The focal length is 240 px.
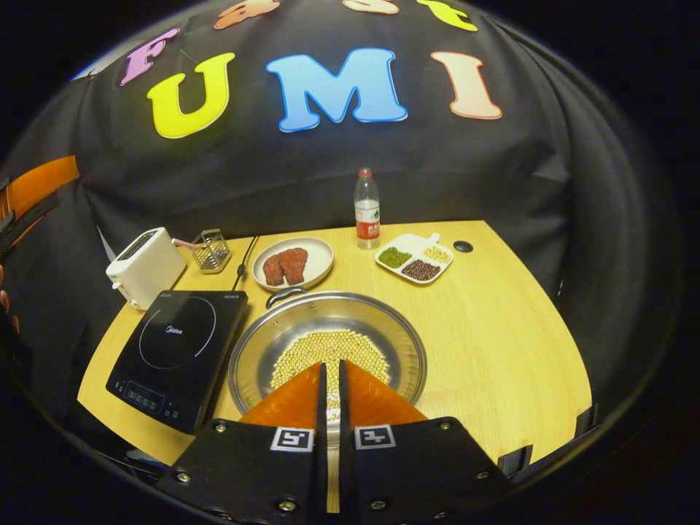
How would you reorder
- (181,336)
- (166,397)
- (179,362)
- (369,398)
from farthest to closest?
1. (181,336)
2. (179,362)
3. (166,397)
4. (369,398)

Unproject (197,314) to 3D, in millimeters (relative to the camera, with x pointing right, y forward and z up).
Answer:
(-292, 369, -114)

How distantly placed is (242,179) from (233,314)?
45.3 cm

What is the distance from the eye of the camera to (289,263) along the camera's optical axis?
0.542 meters

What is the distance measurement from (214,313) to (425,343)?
38.6 cm

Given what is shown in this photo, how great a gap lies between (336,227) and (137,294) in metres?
0.620

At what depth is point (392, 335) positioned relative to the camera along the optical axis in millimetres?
348

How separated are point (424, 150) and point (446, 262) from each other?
13.65 inches

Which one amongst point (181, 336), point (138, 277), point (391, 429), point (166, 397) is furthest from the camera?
point (138, 277)

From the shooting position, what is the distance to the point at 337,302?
1.283ft

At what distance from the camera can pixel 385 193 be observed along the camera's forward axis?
0.643 m

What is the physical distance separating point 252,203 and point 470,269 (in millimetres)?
636

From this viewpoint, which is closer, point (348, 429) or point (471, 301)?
point (348, 429)

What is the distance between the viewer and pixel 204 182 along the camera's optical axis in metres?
0.573

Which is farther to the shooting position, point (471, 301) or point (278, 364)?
point (471, 301)

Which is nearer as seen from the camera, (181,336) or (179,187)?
(181,336)

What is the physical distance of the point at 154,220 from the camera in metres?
0.600

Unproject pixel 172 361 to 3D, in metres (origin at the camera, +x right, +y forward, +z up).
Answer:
(-0.295, 0.273, -0.190)

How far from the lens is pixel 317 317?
0.394m

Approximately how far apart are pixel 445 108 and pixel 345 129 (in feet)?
0.952

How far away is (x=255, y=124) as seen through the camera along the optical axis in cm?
48.4

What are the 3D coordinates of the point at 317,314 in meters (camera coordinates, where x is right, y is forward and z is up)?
(-0.056, 0.394, -0.103)

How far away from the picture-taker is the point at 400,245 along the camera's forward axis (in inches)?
22.90
